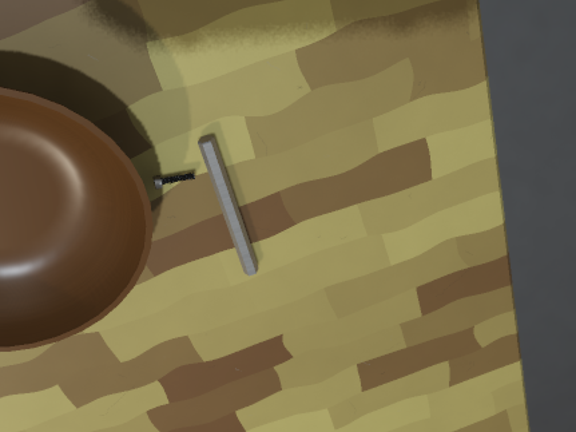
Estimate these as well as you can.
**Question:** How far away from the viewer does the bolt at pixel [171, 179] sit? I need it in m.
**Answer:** 0.366 m

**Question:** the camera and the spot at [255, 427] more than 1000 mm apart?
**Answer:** no

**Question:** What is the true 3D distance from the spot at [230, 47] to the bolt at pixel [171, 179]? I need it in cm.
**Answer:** 6.7 cm

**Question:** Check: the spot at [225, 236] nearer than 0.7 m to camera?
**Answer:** yes

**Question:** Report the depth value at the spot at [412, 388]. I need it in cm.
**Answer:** 49.3 cm

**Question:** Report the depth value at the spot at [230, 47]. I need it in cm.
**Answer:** 34.0 cm

